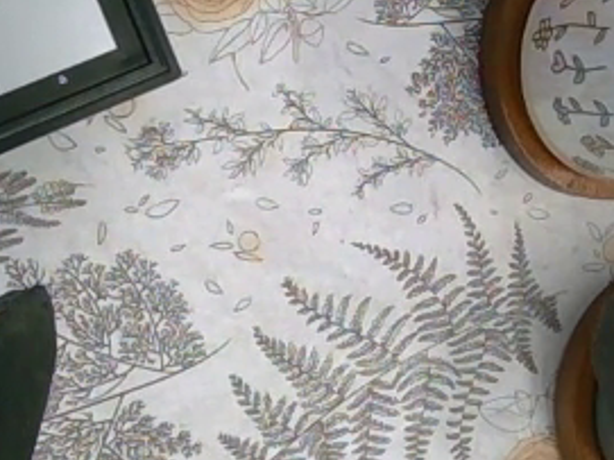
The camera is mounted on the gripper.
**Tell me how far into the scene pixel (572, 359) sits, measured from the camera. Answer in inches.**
roughly 15.1 inches

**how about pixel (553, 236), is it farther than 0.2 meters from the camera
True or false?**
true

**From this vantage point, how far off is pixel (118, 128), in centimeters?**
roughly 31.1 centimeters

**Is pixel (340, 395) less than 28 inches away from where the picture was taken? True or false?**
true

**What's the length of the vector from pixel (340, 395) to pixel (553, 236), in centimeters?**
roughly 10.5 centimeters

